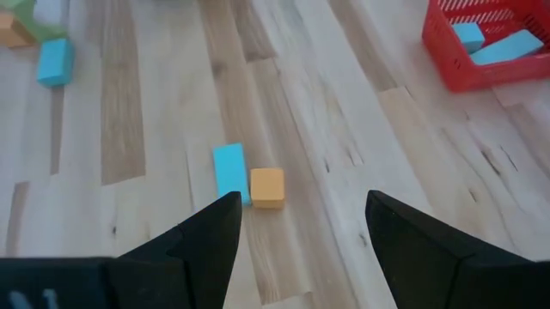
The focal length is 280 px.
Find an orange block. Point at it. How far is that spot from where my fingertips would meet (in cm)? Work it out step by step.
Where the fingertips would meet: pixel (306, 203), depth ≈ 10.9 cm
Orange block: pixel (266, 177), depth ≈ 24.7 cm
Forward = object depth − fingertip depth = 24.7 − 10.9 = 13.8 cm
Right of the fingertips ≈ -2.2 cm
Down from the fingertips ≈ 0.0 cm
Total distance = √(forward² + right² + down²) = √(13.8² + (-2.2)² + 0.0²) = 14.0 cm
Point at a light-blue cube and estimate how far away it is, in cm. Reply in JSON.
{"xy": [54, 75], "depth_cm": 32.0}
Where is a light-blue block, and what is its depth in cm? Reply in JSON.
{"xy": [229, 166], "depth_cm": 26.7}
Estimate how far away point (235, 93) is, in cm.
32.1
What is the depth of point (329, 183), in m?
0.274
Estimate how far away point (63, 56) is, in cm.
33.3
